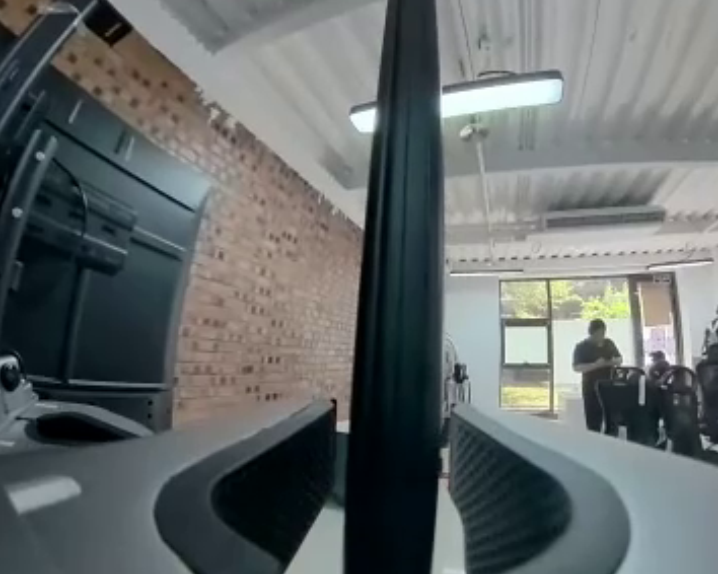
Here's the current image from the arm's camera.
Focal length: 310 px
[request] What is the distance between the camera and pixel column 216, row 21?
[reply] 1.23 metres.
[request] What is the distance between the camera and pixel column 497, row 293?
[reply] 4.17 metres.
[request] What is the distance between the camera and pixel column 501, row 368?
[reply] 4.16 metres.
